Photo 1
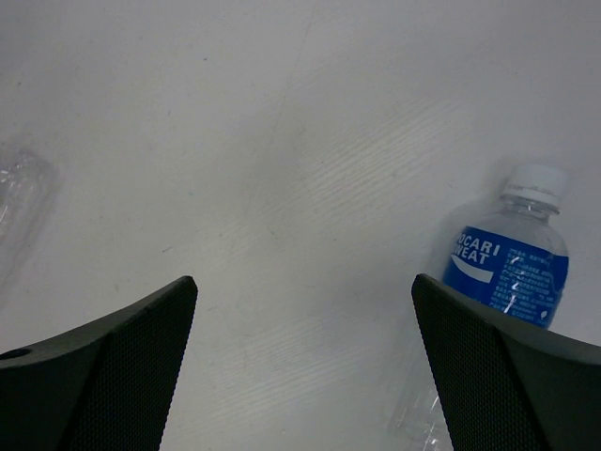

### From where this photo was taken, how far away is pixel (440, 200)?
254 millimeters.

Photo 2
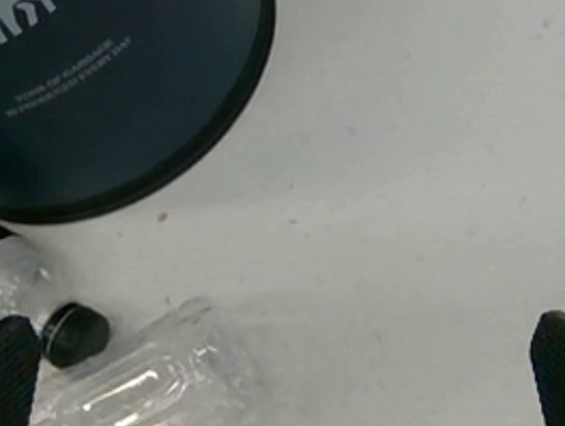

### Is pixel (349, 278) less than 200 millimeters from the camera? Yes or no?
No.

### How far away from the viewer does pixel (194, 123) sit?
433 millimeters.

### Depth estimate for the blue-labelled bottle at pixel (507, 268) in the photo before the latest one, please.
194 millimeters.

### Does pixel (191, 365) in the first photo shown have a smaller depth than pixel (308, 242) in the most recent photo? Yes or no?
Yes.

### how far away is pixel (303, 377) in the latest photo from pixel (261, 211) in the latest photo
89 millimeters.

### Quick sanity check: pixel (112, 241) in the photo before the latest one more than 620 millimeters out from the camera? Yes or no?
No.

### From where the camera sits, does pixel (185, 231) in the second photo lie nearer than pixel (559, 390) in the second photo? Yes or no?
No.

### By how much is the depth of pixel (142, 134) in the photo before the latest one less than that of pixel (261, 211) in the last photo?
116 millimeters.

